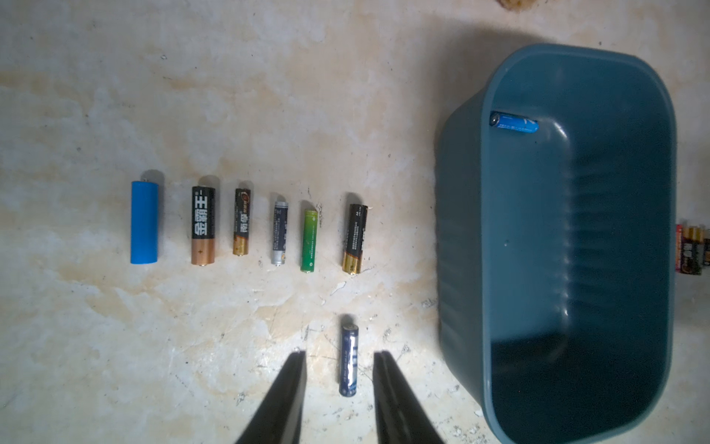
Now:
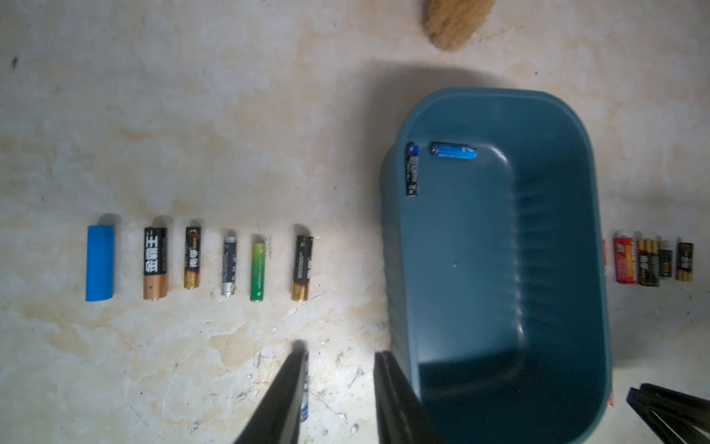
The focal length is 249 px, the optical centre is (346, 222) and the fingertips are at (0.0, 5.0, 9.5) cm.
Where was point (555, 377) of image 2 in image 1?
[604, 360]
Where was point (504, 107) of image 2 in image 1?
[582, 73]
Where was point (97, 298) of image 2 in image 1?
[141, 261]
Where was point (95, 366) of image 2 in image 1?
[139, 333]
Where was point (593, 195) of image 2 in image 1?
[671, 173]
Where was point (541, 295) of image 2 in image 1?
[593, 278]
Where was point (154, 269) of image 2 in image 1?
[203, 232]
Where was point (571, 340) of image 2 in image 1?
[627, 324]
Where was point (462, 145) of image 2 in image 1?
[523, 117]
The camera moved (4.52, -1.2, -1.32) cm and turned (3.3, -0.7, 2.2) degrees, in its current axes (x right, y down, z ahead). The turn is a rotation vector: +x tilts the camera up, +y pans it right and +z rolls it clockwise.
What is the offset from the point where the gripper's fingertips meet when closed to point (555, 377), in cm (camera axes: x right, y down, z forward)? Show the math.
Match in image 1: (604, 360)
Lens distortion: small
Corrected for the turn = (604, 360) rotated by (-3.3, 0.7, -2.2) degrees = (625, 371)
Disparity in x = 625 - 555 = 70 px
Pixels from centre = 625 - 346 = 279 px
Depth = (focal length * move right - pixels from centre * move ahead) / disparity = (249 * 4.52 - 279 * (-1.32)) / 70 = (1125.48 - (-368.28)) / 70 = 1493.76 / 70 = 21.3 cm
Right of the camera ~ 18.0 cm
Down from the camera ~ 12.4 cm
From the fingertips = (right, down, depth) - fingertips = (18.0, 12.4, 21.3) - (0.0, 5.0, 9.5) = (18.0, 7.4, 11.8) cm
Between the fingers? no
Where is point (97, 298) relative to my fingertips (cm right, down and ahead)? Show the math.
Match in image 1: (141, 261)
Lens distortion: small
Corrected for the turn = (141, 261) rotated by (-3.3, 0.7, -2.2) degrees = (146, 283)
Disparity in x = 146 - 97 = 49 px
Pixels from centre = 146 - 346 = -200 px
Depth = (focal length * move right - pixels from centre * move ahead) / disparity = (249 * 4.52 - (-200) * (-1.32)) / 49 = (1125.48 - 264) / 49 = 861.48 / 49 = 17.6 cm
Right of the camera ~ -17.7 cm
Down from the camera ~ 5.1 cm
From the fingertips = (right, down, depth) - fingertips = (-17.7, 5.1, 17.6) - (0.0, 5.0, 9.5) = (-17.7, 0.1, 8.1) cm
Between the fingers? no
